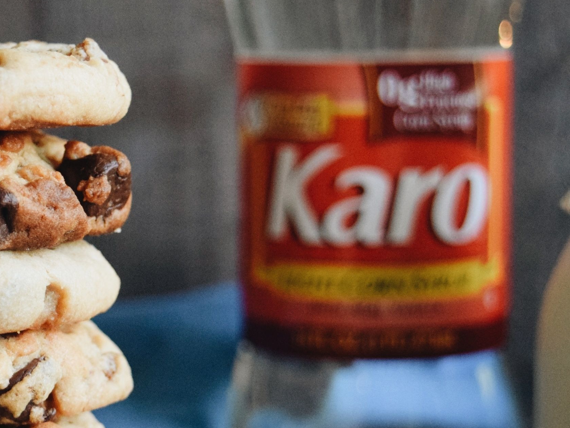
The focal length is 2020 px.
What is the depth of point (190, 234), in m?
0.587
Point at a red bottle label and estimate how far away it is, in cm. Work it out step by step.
Pixel: (375, 205)
Endpoints: (375, 355), (378, 63)
Span in pixels = sqrt((378 - 375)^2 + (355 - 63)^2) = 292 px
Physical span ≈ 6.9 cm
Depth = focal length * physical span / span in pixels = 2020 * 6.9 / 292 = 47.7 cm
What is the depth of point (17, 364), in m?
0.350
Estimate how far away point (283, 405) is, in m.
0.549
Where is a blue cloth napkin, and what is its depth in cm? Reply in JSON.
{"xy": [173, 404], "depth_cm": 51.5}
